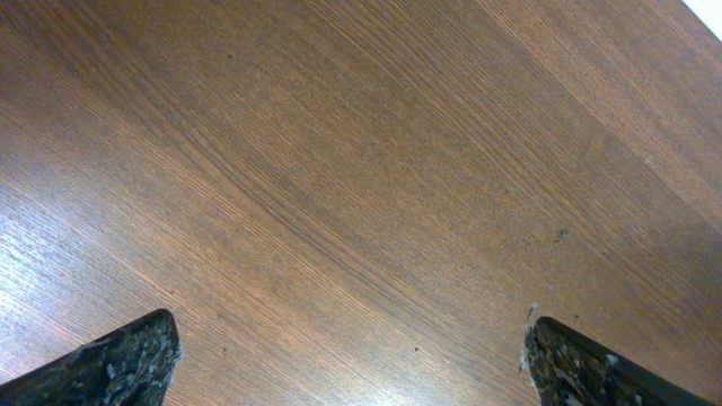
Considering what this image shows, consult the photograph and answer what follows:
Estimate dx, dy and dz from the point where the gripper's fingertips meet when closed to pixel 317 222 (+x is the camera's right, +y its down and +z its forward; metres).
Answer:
(-0.039, -0.017, 0.234)

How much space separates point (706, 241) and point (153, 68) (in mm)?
568

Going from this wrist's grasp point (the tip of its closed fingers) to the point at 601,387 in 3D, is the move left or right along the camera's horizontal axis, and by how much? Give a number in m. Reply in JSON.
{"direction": "right", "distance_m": 0.048}

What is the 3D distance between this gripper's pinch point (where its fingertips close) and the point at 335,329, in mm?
255

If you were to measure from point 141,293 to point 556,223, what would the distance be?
15.31 inches

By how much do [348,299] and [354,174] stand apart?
0.115m

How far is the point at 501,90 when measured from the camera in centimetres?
34.7

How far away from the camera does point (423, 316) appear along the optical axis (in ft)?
1.137

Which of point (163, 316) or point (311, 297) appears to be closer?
point (163, 316)

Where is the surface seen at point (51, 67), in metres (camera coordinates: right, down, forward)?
(-0.252, -0.111, 0.294)

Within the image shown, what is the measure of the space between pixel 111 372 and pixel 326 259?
0.867ft

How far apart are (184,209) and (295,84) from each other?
0.145m

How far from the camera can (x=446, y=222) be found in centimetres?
34.5

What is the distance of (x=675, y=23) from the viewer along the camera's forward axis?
368mm

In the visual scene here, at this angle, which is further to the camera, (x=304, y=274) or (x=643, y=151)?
(x=643, y=151)

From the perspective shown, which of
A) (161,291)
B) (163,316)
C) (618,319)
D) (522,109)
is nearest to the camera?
(163,316)

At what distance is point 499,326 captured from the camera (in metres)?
0.357

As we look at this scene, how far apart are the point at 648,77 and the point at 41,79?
1.822ft

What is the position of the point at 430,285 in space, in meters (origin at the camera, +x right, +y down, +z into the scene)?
(0.064, 0.078, 0.346)

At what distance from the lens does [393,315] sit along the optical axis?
34.2 cm

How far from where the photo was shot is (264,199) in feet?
1.057

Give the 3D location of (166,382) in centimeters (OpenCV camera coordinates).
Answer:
(-4.8, 4.4, 9.0)

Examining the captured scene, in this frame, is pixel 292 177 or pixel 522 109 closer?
pixel 292 177

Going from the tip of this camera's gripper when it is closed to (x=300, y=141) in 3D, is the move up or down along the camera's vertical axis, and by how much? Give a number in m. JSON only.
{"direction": "up", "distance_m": 0.089}

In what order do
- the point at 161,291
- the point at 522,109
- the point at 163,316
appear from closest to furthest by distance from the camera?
the point at 163,316, the point at 161,291, the point at 522,109

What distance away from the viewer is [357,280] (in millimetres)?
336

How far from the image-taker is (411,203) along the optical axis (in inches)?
13.38
